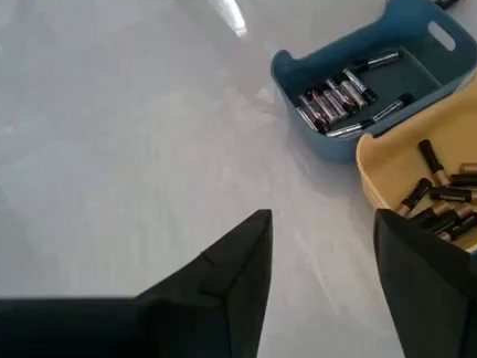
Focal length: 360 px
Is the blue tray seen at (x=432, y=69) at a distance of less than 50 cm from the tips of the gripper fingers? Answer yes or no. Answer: Yes.
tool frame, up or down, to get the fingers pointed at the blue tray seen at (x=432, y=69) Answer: Up.
